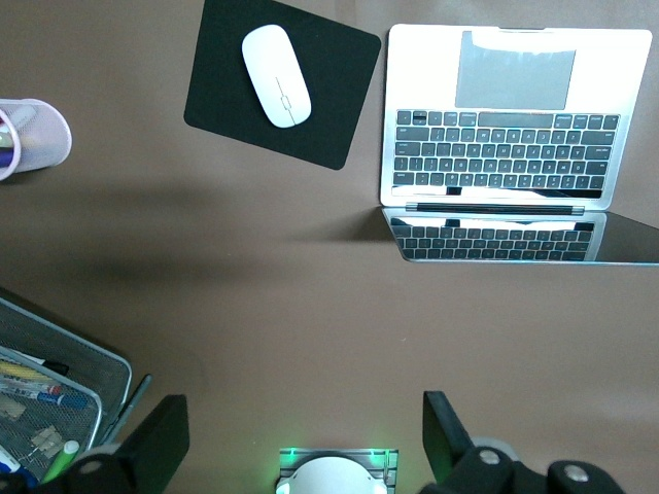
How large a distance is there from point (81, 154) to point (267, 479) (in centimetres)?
58.0

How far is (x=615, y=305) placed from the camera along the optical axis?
571 millimetres

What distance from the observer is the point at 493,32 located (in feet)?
1.49

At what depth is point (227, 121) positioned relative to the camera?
49.0cm

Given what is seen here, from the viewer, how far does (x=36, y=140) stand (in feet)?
1.47

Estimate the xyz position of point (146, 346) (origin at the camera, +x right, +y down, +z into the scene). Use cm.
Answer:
(-27.8, 14.2, 59.3)

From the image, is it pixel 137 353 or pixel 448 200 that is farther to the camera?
pixel 137 353

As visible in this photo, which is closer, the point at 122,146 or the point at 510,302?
the point at 122,146

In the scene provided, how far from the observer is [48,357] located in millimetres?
557

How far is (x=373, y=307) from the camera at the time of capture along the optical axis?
572 millimetres

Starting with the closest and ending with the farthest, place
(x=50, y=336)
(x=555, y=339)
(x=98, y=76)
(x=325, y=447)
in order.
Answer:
(x=98, y=76), (x=50, y=336), (x=555, y=339), (x=325, y=447)

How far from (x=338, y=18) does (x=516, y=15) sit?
0.20 m

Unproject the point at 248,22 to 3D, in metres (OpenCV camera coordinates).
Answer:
(-0.096, -0.263, 0.454)

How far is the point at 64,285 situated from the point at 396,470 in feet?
1.96

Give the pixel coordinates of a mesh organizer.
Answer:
(98, 360)

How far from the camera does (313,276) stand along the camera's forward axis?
556 mm

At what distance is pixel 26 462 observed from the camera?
572 mm

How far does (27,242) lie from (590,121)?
2.460 feet
